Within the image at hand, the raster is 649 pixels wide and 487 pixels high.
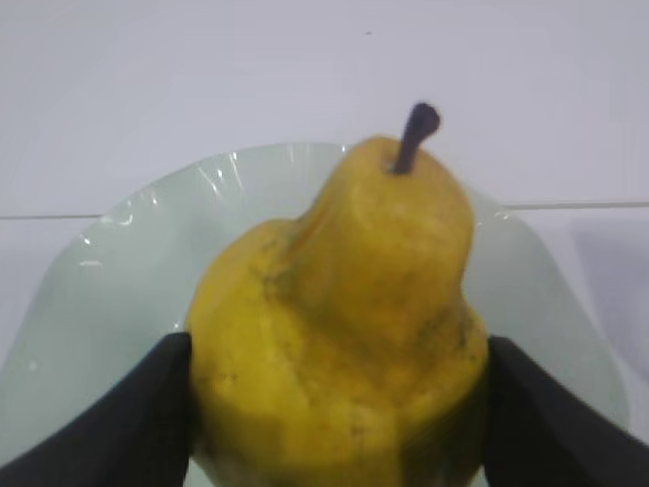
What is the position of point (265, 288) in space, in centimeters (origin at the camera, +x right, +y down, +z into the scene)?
(-1.0, 0.8, 9.7)

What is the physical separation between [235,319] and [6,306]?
0.734 ft

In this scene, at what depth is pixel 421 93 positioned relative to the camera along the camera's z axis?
1.194ft

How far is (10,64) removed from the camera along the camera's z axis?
0.379m

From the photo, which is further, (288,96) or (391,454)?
(288,96)

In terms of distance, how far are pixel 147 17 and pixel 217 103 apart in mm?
115

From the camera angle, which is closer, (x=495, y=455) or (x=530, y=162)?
(x=495, y=455)

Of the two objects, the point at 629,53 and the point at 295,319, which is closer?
the point at 295,319

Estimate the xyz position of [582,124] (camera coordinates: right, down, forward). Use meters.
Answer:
(0.165, -0.076, 0.347)

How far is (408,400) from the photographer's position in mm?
93

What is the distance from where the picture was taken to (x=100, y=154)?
1.086ft

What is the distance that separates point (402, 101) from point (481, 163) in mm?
72

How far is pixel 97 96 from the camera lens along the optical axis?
0.361 m

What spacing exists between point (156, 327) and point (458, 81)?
0.258 meters

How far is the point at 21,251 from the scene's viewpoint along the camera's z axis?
290mm

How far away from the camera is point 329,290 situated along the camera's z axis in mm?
87

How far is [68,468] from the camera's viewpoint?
7.2 cm
